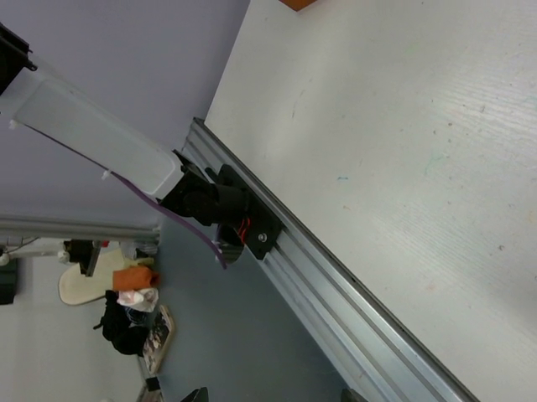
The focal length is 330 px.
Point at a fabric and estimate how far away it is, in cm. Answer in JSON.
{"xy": [135, 278], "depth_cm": 66.2}
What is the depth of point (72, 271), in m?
1.264
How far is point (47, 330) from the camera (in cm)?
144.4
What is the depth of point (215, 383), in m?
0.521
